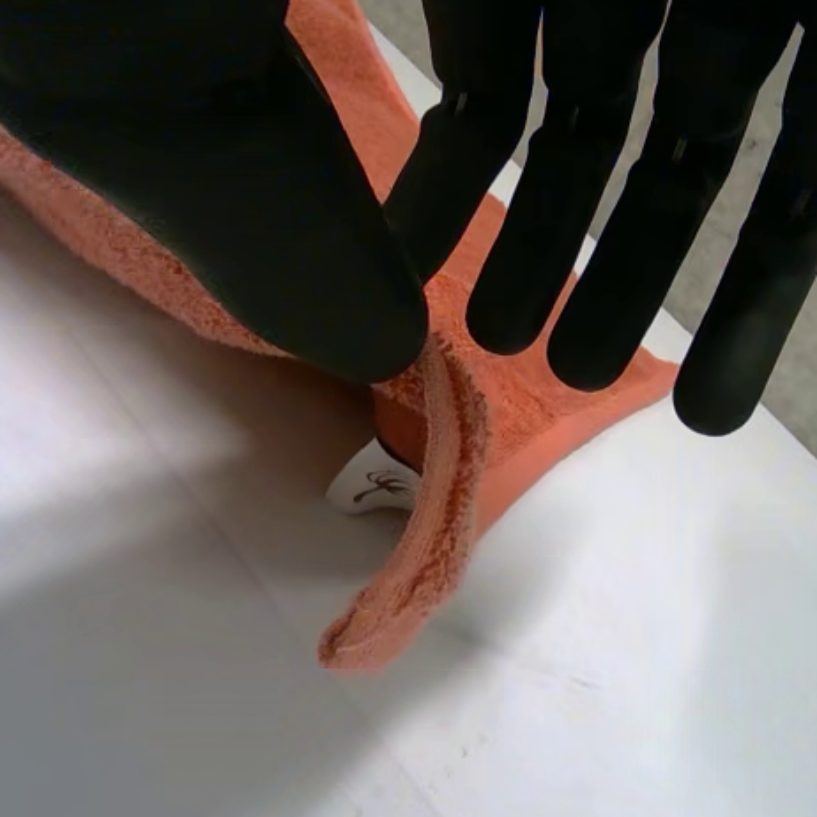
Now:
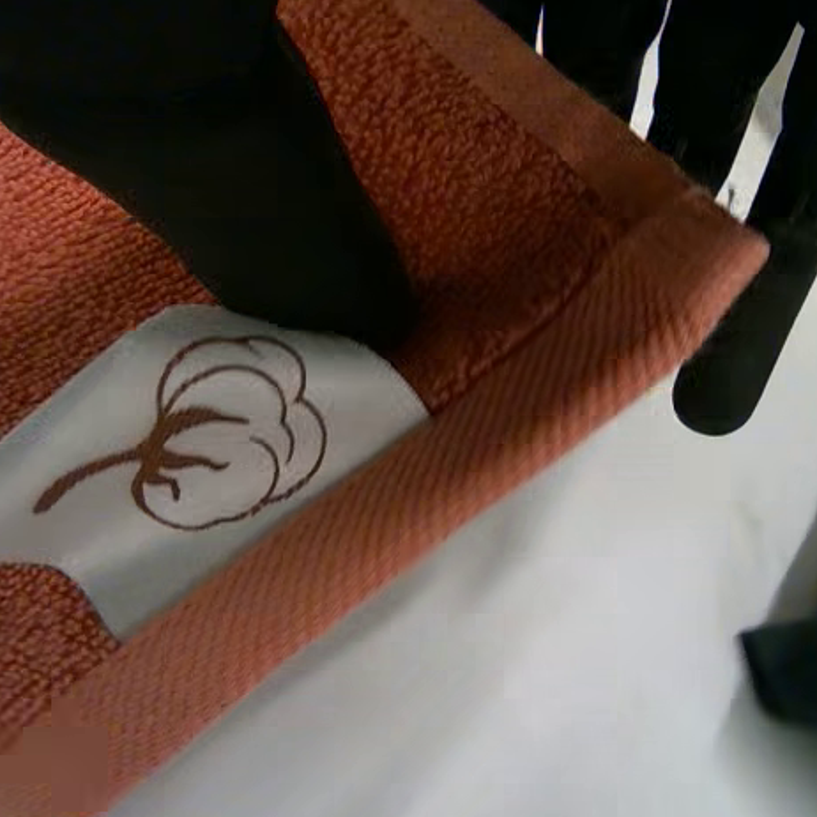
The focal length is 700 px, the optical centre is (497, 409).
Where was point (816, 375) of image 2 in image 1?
out of view
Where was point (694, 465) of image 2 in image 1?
out of view
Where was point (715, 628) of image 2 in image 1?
out of view
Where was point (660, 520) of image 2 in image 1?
out of view
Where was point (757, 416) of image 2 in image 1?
out of view
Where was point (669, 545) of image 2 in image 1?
out of view
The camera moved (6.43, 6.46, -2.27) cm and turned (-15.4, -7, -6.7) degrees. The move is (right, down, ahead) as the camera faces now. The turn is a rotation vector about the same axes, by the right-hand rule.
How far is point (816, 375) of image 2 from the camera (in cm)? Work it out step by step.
Match in image 1: out of view, so can't triangulate
Depth by eye ≈ 40.5 cm
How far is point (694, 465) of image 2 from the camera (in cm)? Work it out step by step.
Match in image 1: out of view, so can't triangulate
Depth by eye ≈ 29.1 cm
